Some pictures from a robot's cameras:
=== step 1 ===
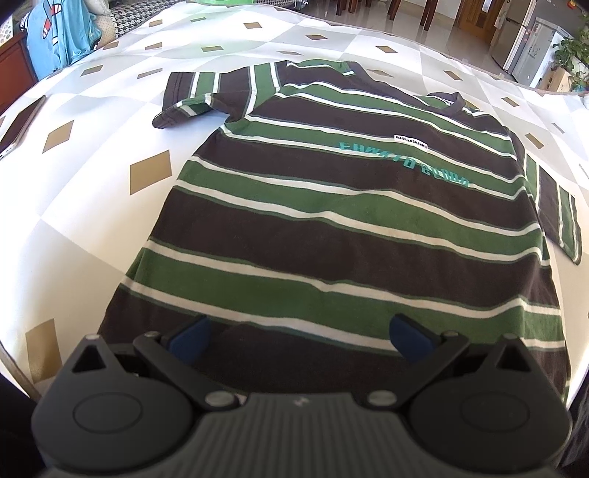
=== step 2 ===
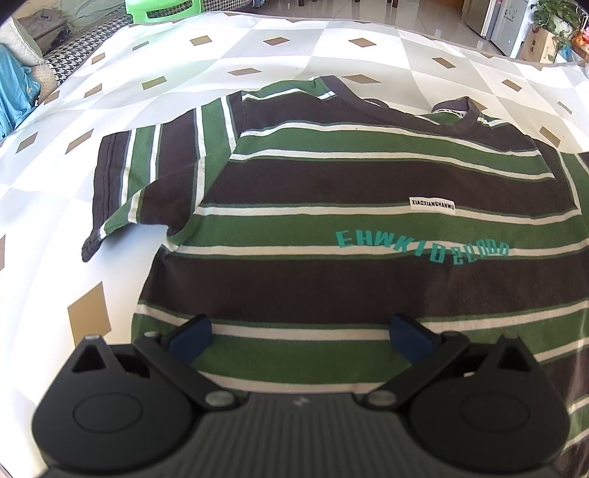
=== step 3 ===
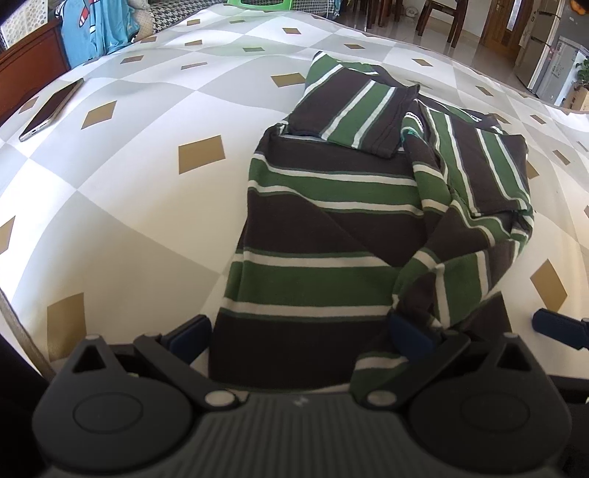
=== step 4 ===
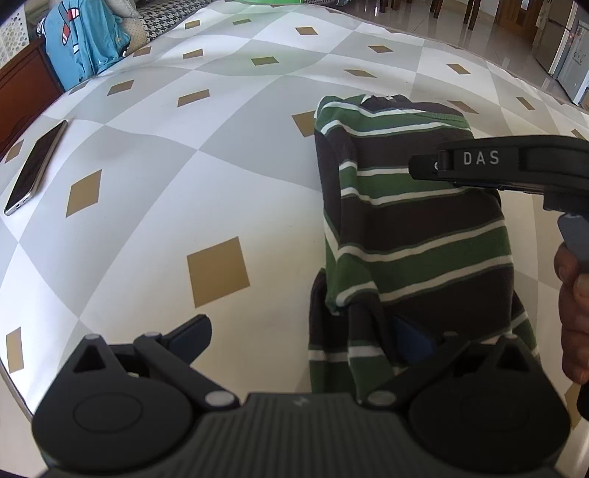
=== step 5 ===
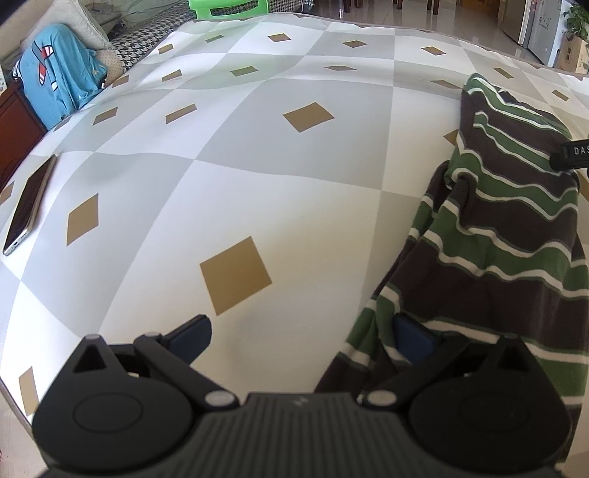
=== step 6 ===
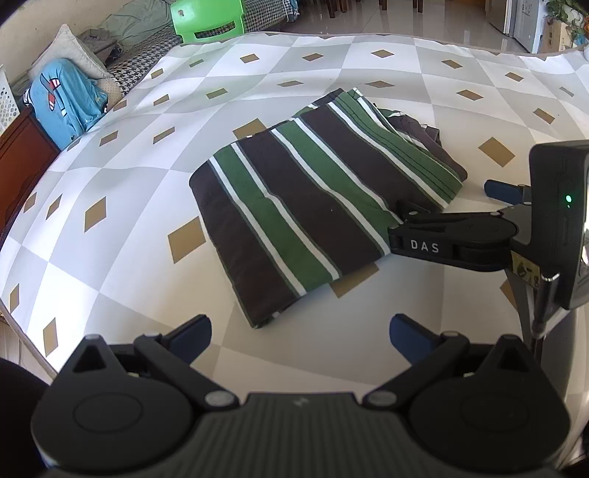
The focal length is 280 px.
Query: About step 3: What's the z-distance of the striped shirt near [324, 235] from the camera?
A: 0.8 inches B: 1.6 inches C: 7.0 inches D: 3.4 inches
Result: C
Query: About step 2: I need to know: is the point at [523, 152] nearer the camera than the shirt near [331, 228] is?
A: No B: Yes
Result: A
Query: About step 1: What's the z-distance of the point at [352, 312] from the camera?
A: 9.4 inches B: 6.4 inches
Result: B
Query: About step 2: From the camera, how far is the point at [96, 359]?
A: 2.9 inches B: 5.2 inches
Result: A
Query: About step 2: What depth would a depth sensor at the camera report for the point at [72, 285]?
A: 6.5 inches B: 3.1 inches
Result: A
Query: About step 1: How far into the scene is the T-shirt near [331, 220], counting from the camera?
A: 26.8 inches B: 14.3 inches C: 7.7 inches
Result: C
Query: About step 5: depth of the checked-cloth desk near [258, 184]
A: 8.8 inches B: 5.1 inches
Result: A
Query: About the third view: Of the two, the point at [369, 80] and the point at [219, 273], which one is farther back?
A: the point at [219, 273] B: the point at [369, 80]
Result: B
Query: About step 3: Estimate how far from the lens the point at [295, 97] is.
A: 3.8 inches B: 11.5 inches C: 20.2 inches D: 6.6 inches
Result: B
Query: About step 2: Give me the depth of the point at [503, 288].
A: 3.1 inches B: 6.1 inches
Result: B
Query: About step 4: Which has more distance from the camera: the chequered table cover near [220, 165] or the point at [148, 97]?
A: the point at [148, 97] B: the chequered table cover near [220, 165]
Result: A
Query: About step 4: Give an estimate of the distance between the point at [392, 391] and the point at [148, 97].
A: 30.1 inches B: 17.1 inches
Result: B
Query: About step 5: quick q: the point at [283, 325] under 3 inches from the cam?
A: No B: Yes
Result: A
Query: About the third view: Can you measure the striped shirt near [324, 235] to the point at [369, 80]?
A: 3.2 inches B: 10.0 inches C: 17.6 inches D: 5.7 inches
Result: B
